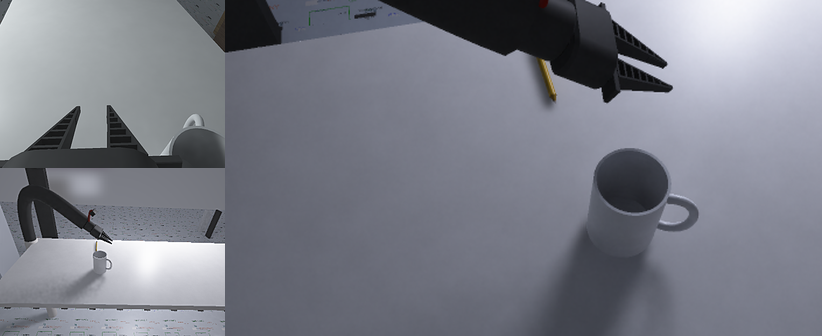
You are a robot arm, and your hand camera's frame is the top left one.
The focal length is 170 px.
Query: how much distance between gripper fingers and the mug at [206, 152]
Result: 6.1in
